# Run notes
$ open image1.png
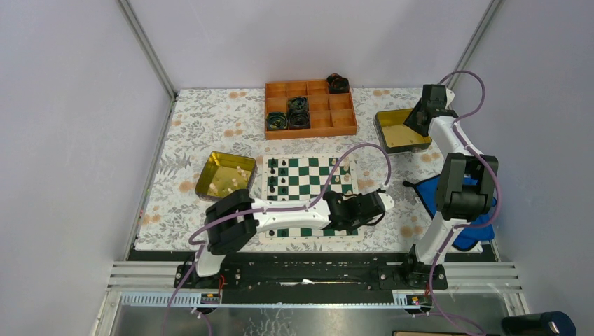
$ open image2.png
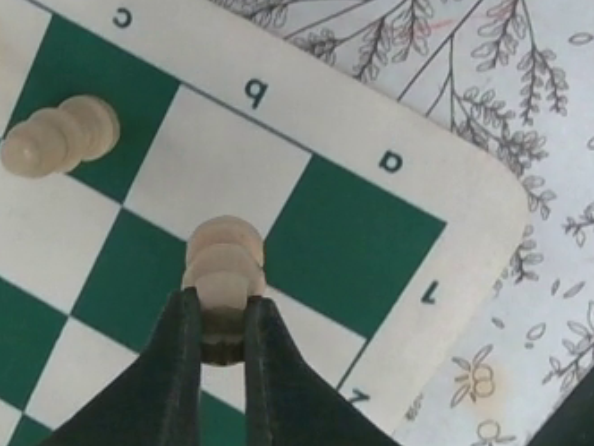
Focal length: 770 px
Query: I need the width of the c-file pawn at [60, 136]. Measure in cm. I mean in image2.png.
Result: 1.5 cm.
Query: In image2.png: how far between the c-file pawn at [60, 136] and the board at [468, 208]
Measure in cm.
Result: 9.8 cm.
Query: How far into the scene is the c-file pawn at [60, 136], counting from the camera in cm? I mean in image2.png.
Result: 16.8 cm.
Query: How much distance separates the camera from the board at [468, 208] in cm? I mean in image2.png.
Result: 18.7 cm.
